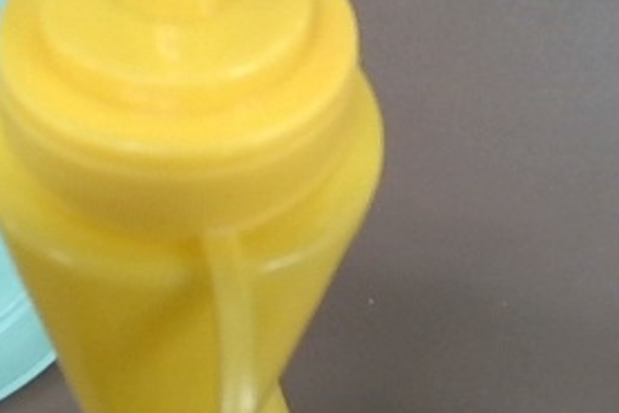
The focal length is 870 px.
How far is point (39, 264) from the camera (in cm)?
10.1
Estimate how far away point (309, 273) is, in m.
0.104
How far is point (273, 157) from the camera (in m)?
0.096
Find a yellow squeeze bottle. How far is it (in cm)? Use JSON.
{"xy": [179, 152], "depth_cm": 9.3}
